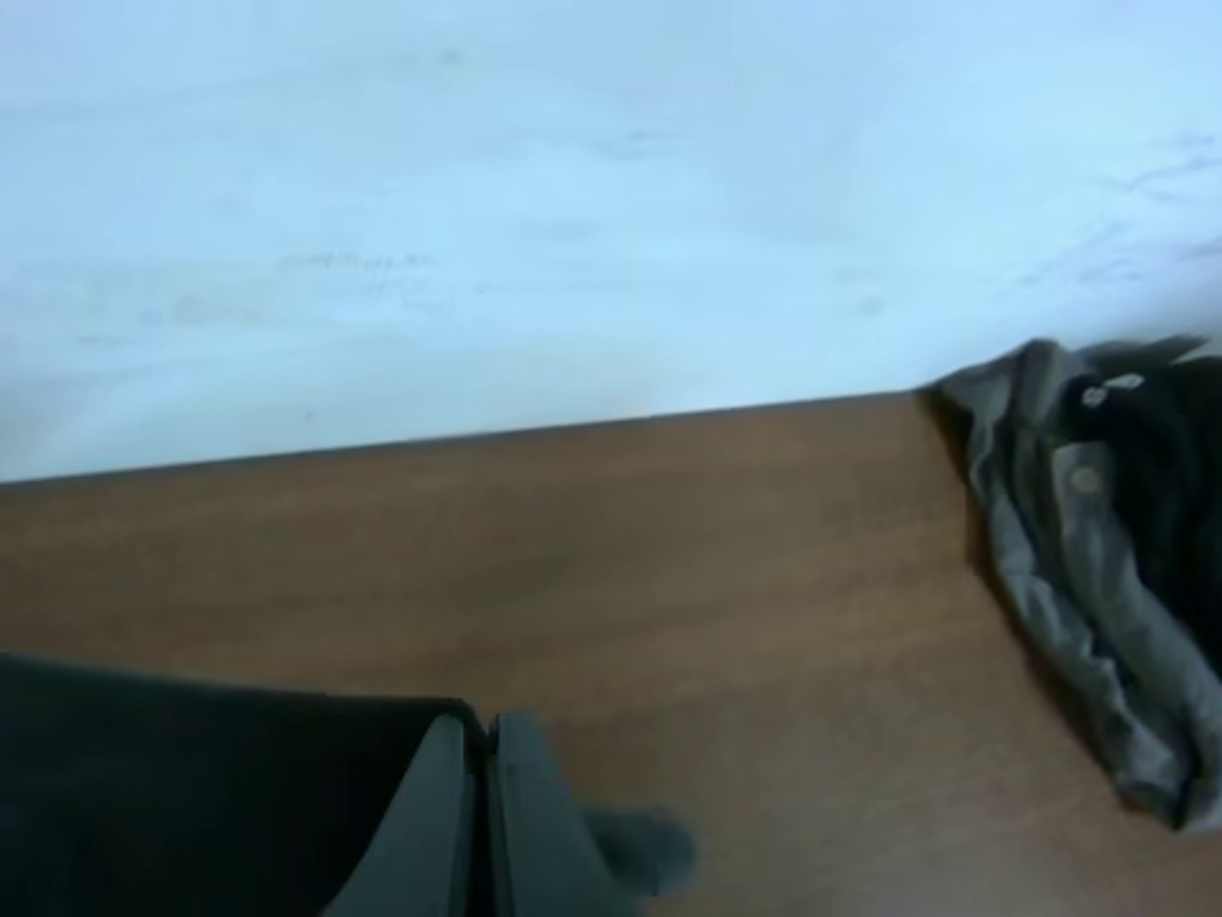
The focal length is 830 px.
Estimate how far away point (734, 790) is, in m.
0.380
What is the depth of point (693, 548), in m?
0.432
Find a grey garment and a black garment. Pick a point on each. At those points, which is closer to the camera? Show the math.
Grey garment: at (1205, 765), depth ≈ 40.3 cm
Black garment: at (1197, 419), depth ≈ 45.6 cm
Depths: 40.3 < 45.6
Answer: grey garment
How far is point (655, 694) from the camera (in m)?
0.392
